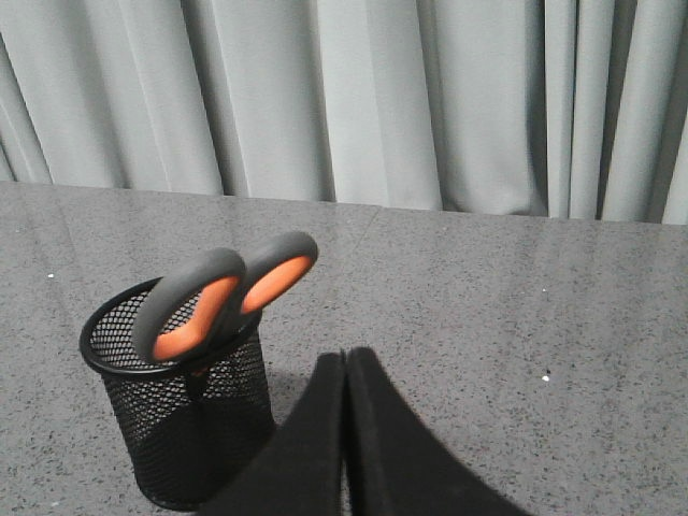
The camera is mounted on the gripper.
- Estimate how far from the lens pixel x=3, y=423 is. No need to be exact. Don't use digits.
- thirty-four centimetres
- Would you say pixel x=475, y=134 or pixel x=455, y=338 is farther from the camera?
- pixel x=475, y=134
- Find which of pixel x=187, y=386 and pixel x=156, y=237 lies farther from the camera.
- pixel x=156, y=237
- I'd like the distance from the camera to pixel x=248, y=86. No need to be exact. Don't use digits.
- fifty-nine centimetres
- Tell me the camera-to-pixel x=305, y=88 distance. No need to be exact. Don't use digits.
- sixty centimetres
